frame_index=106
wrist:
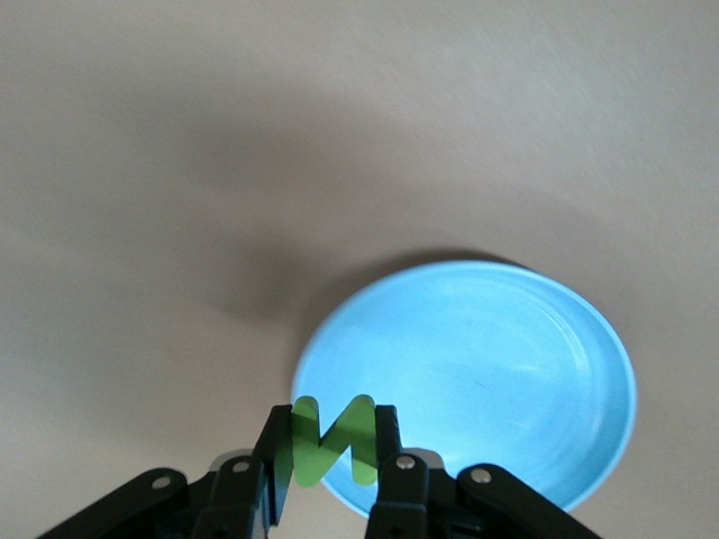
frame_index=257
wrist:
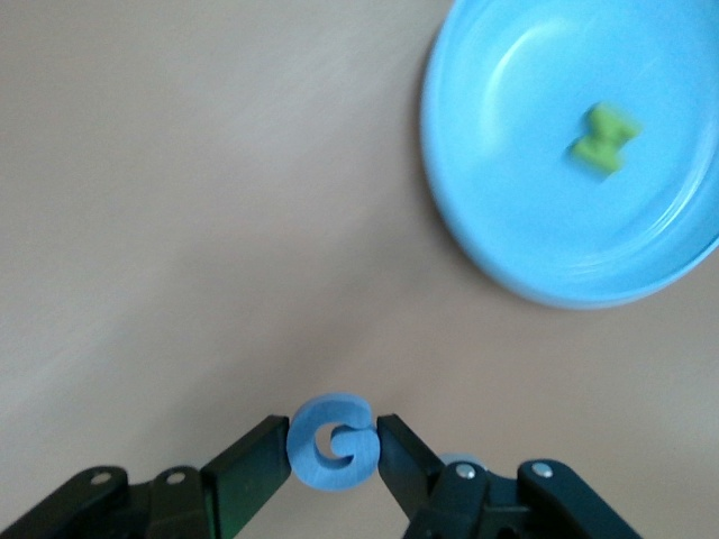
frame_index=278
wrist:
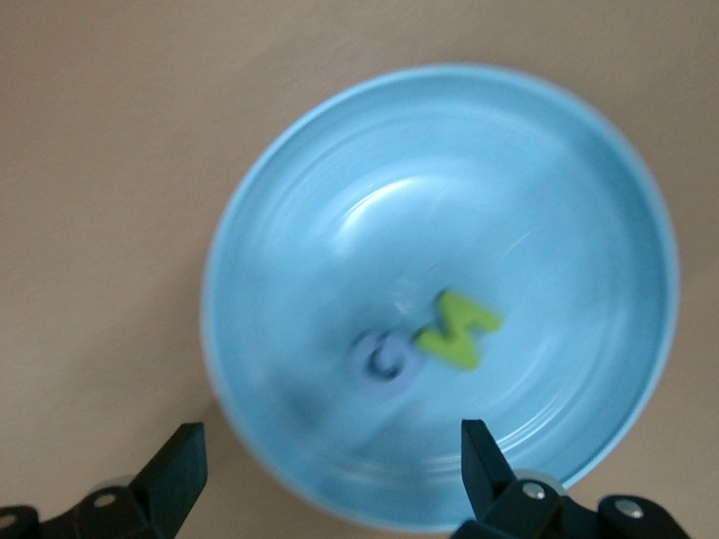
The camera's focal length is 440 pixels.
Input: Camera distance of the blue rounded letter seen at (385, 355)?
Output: 19.8cm
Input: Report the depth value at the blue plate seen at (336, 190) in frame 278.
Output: 18.7cm
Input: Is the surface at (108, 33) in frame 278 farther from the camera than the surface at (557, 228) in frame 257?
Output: No
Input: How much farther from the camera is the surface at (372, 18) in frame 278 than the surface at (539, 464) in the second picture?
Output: 7.4cm
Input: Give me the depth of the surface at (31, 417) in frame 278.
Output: 19.8cm
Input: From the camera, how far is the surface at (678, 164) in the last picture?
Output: 19.9cm
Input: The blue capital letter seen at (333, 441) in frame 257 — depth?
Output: 14.5cm
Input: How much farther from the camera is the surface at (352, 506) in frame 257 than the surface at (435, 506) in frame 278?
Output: 6.2cm
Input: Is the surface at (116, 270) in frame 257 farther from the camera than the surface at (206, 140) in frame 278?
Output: Yes
